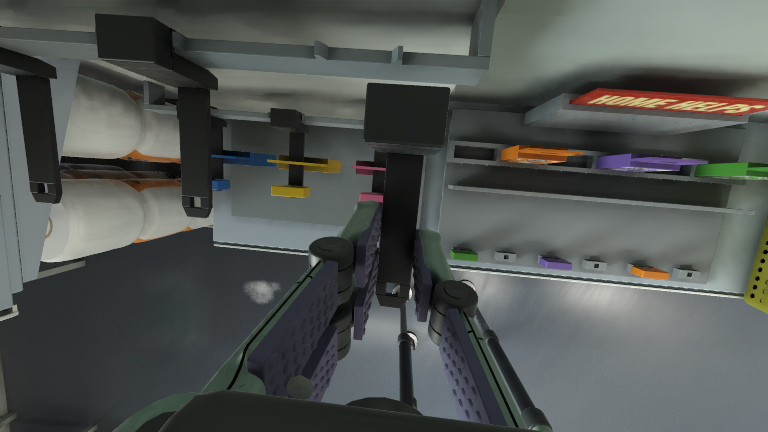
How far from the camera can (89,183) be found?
37.4cm

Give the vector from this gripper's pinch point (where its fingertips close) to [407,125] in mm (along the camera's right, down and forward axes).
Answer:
(3, -51, -38)

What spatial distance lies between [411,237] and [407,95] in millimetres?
70

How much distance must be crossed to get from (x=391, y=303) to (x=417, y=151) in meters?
0.079

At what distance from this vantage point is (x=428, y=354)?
1.380 metres

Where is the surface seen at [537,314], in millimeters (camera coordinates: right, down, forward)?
(733, 471, 1318)

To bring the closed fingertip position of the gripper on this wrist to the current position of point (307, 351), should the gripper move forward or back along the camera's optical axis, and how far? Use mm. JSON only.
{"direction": "back", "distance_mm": 62}

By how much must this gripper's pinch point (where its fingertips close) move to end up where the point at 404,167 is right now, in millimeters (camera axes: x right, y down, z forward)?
(5, -44, 3)

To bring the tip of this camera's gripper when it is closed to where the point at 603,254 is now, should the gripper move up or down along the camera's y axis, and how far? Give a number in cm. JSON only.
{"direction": "down", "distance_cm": 4.5}

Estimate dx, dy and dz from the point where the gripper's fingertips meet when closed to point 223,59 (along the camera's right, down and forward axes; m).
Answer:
(-0.087, -0.100, 0.009)

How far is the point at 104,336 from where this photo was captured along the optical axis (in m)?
1.478

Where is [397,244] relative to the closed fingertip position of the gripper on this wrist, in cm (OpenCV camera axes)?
(0.1, -0.6, 0.9)

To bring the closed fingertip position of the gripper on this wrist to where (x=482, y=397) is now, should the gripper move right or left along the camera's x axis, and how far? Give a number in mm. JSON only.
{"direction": "right", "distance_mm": 16}

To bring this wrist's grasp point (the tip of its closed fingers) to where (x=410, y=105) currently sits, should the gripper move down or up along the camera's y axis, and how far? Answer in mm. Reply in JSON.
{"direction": "up", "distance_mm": 57}

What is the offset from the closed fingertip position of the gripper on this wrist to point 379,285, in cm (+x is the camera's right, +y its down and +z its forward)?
(-0.8, 1.6, 1.3)

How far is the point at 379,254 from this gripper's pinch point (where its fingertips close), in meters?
0.013

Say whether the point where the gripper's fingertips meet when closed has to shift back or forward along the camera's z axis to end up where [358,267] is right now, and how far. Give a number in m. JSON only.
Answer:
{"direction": "back", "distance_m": 0.032}

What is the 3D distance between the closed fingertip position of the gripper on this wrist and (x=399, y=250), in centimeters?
1.0

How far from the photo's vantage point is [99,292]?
1.444 m
